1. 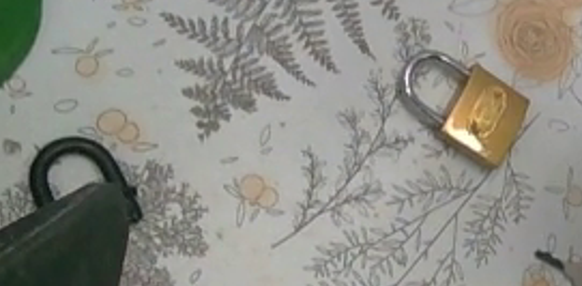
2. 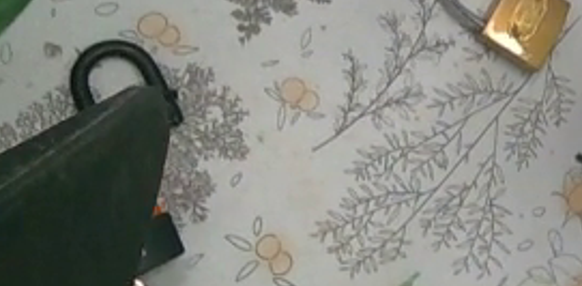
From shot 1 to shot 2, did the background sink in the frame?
No.

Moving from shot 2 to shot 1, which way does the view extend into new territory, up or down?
Up.

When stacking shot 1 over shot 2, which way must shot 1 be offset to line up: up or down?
Up.

